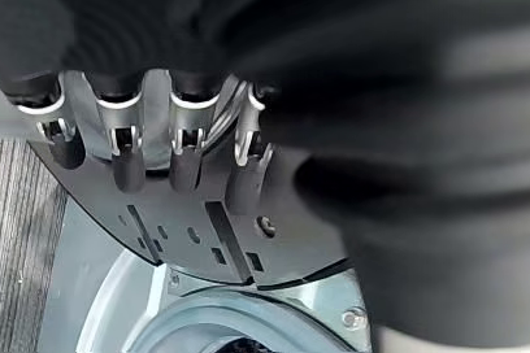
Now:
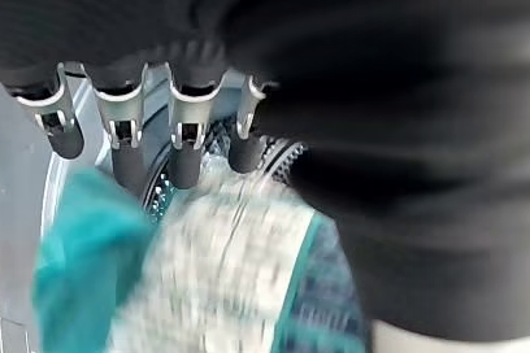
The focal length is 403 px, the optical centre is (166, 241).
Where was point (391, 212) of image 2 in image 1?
on the gripper
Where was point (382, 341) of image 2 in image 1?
on the gripper
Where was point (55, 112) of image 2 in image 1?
on the gripper
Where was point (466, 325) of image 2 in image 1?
on the gripper
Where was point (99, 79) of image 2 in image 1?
on the gripper
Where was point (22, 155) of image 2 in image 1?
[77, 269]
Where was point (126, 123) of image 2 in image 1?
on the gripper
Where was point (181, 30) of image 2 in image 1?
on the gripper
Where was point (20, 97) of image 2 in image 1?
on the gripper
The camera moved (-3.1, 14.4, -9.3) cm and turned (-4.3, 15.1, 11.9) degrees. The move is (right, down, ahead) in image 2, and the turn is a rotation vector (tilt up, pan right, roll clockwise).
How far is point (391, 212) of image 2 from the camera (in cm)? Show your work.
Match in image 1: it moves with the camera, so can't triangulate
Depth ~ 6.2 cm
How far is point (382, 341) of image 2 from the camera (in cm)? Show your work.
Match in image 1: it moves with the camera, so can't triangulate
Depth ~ 8.0 cm
